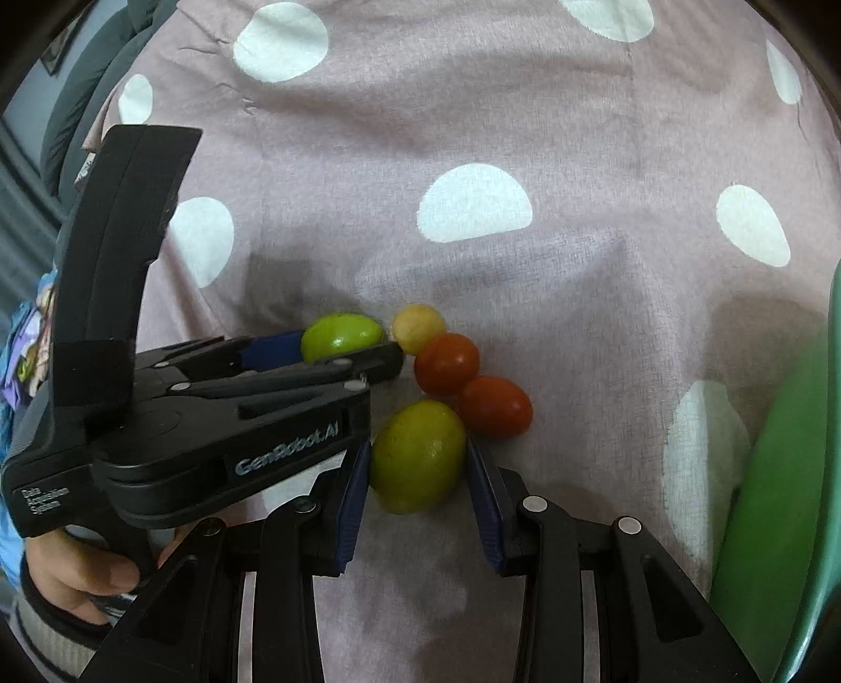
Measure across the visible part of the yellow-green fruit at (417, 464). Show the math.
Actual size ≈ 4.3 cm
Endpoints: (416, 513), (420, 399)
Size in the image = sqrt((420 - 416)^2 + (513 - 399)^2) = 114 px
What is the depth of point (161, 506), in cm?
4.9
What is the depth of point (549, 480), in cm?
10.7
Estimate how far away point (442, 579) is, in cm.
10.6
